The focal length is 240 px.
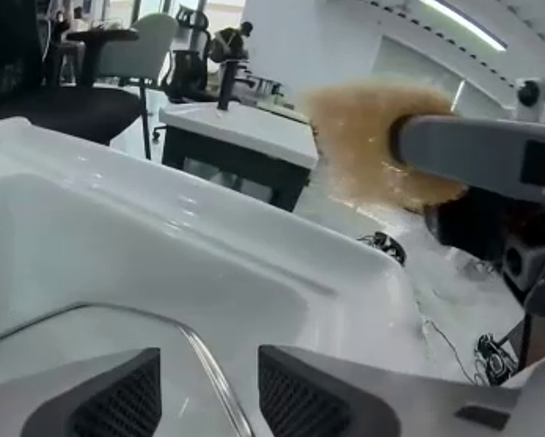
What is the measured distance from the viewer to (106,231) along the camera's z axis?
0.517ft

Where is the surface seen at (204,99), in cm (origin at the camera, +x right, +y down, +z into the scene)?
(-50.9, -97.6, 176.9)

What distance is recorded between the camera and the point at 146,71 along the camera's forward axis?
31.43 inches

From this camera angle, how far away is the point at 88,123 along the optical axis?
0.37m

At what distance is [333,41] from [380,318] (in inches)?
177.63

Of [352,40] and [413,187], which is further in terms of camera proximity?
[352,40]

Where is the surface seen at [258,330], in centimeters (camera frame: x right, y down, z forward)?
(-0.7, 7.8, 15.6)

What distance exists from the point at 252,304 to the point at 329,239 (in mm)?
82

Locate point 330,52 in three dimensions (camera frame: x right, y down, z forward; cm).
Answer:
(105.0, -266.8, 354.1)

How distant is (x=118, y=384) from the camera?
0.05 meters

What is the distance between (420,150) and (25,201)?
297mm

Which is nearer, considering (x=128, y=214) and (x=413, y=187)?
(x=413, y=187)

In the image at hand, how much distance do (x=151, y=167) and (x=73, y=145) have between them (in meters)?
0.10

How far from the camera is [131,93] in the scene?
0.54m

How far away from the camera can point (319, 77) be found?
12.207 feet

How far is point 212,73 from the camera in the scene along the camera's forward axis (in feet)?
6.49

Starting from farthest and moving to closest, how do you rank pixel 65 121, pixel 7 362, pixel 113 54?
pixel 113 54
pixel 65 121
pixel 7 362

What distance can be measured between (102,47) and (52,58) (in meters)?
0.32

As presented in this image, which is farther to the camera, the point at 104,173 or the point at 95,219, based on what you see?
the point at 104,173

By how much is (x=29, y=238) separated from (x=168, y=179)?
15.3 centimetres

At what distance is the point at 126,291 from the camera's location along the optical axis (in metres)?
0.17

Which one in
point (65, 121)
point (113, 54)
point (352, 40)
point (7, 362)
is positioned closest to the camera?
point (7, 362)

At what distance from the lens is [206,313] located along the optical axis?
6.38 inches
